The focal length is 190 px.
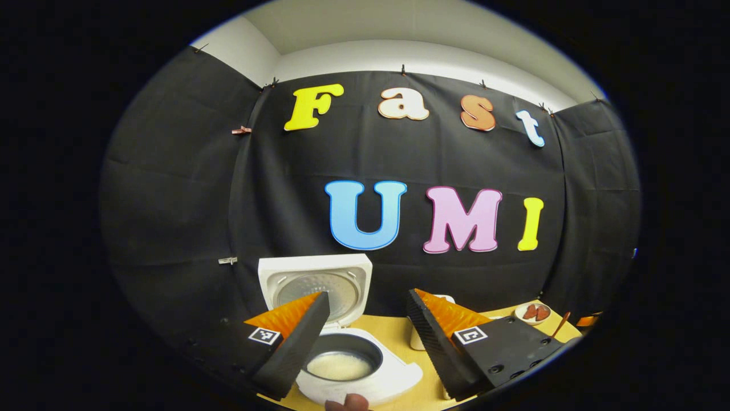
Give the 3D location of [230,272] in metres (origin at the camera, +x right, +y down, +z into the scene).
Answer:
(-0.675, 0.361, 0.669)

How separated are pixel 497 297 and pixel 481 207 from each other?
0.533 meters

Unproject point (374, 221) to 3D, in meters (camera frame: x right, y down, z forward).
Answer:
(0.036, 0.059, 0.714)

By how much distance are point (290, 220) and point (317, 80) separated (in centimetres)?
87.4

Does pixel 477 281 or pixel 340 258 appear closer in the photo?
pixel 340 258

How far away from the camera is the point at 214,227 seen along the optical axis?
2.050 feet

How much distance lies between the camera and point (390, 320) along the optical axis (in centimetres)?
64.5

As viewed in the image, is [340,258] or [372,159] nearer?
[340,258]

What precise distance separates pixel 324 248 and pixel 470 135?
0.869 meters

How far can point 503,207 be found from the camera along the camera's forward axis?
645 millimetres

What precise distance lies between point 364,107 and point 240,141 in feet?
2.211

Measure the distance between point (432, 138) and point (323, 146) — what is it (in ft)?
1.575

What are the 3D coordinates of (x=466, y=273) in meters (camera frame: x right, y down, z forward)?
(0.438, 0.321, 0.659)

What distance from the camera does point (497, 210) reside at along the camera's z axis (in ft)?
2.129

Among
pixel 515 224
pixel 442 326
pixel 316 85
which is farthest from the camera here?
pixel 316 85

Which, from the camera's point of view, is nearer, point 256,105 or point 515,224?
point 515,224

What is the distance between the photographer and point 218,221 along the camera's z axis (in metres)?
0.651

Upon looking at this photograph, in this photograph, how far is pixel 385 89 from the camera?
2.383ft

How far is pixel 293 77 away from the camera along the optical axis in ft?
2.554

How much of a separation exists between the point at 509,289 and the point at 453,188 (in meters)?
0.671

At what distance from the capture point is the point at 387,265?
70.2 centimetres

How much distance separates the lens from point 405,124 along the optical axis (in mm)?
715

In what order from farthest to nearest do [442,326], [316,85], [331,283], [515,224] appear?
[316,85] > [515,224] > [331,283] > [442,326]
